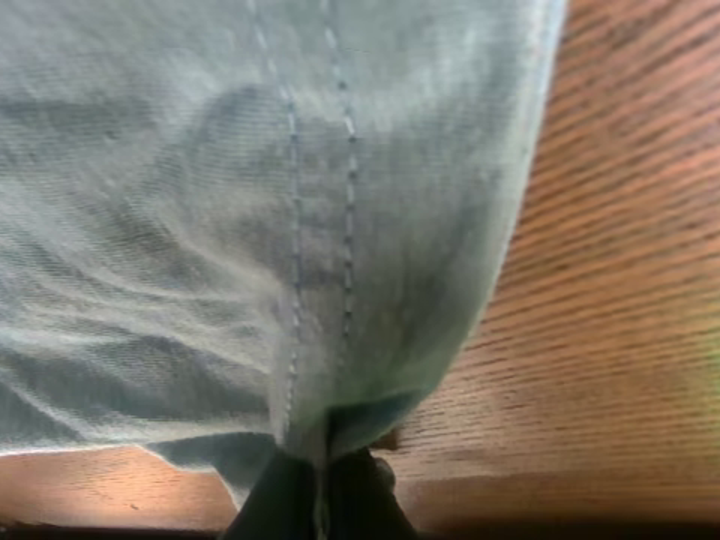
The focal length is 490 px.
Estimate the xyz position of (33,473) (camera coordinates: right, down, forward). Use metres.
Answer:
(-0.136, 0.085, 0.190)

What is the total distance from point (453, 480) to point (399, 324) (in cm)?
5.6

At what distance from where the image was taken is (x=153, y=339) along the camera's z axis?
0.300 ft

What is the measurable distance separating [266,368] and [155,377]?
28 millimetres

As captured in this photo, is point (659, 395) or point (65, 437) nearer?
point (659, 395)

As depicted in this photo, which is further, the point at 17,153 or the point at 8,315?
the point at 8,315

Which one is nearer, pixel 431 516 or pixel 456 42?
pixel 456 42

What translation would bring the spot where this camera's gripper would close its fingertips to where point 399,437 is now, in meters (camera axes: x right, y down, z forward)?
(0.016, -0.001, 0.004)

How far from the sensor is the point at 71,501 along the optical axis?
0.716 feet

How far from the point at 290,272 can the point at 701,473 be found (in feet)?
0.25

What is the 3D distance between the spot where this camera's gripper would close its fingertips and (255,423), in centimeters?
1.5

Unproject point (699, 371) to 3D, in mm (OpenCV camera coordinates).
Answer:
(44, 13, 67)

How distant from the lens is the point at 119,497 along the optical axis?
18.8 centimetres

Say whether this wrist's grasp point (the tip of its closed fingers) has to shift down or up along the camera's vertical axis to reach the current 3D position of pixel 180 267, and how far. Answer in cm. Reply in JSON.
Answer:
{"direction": "up", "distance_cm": 3.5}

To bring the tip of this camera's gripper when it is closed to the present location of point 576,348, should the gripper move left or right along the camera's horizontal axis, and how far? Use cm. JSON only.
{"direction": "right", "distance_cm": 3.7}

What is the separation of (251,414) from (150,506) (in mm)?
127

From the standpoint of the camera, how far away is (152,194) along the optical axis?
62mm

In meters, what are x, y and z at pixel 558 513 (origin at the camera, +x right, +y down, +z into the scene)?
(0.044, 0.054, 0.111)

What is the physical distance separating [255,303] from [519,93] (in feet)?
0.16

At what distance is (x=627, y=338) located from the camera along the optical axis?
0.07 meters

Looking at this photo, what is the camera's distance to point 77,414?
10.9 cm

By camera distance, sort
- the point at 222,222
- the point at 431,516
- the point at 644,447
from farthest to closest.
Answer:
1. the point at 431,516
2. the point at 644,447
3. the point at 222,222

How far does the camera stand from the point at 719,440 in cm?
7.8

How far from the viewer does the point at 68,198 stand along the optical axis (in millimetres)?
65

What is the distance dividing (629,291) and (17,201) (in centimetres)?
8.3

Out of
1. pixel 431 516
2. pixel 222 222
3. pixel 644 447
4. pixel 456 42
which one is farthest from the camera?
pixel 431 516

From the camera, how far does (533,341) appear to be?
68mm
